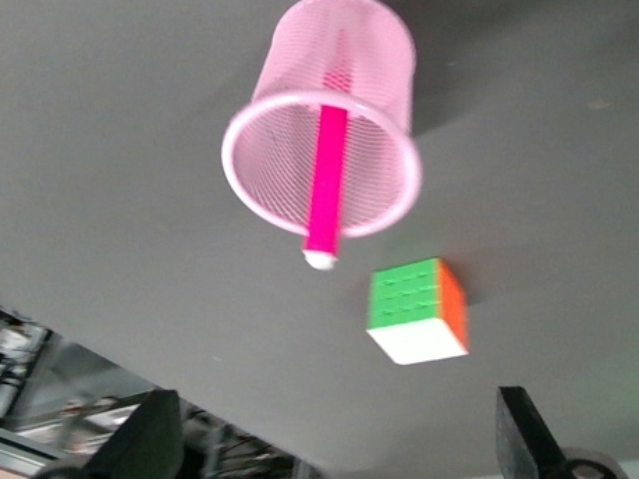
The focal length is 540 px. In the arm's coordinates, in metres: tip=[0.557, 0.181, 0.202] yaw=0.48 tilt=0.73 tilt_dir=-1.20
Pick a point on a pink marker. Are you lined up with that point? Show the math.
Pink marker: pixel (330, 177)
Going straight down, the gripper lands at: (387, 61)
Gap right in the picture ≈ -0.021 m
Gap up in the picture ≈ -0.013 m
Picture right, in the arm's axes = (cos(yaw), sin(yaw)) = (cos(0.48), sin(0.48)) = (0.887, 0.462)
Picture up, in the arm's axes = (-sin(yaw), cos(yaw)) = (-0.462, 0.887)
Move = gap right × picture right + gap up × picture up = -0.021 × (0.887, 0.462) + (-0.013) × (-0.462, 0.887) = (-0.013, -0.021) m
New position = tip + move = (0.557, 0.181) + (-0.013, -0.021) = (0.544, 0.160) m
Length of the move = √((-0.013)² + (-0.021)²) = 0.025 m
Lined up (within 0.02 m)? 0.025 ≥ 0.02, so no
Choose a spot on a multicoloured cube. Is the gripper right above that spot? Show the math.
Multicoloured cube: pixel (415, 312)
Going straight down, the gripper lands at: (387, 61)
Gap right in the picture ≈ 0.024 m
Gap up in the picture ≈ -0.190 m
Picture right, in the arm's axes = (cos(yaw), sin(yaw)) = (cos(0.48), sin(0.48)) = (0.887, 0.462)
Picture up, in the arm's axes = (-sin(yaw), cos(yaw)) = (-0.462, 0.887)
Move = gap right × picture right + gap up × picture up = 0.024 × (0.887, 0.462) + (-0.190) × (-0.462, 0.887) = (0.109, -0.157) m
New position = tip + move = (0.557, 0.181) + (0.109, -0.157) = (0.666, 0.024) m
Length of the move = √(0.109² + (-0.157)²) = 0.191 m
Lined up (within 0.02 m)? 0.191 ≥ 0.02, so no
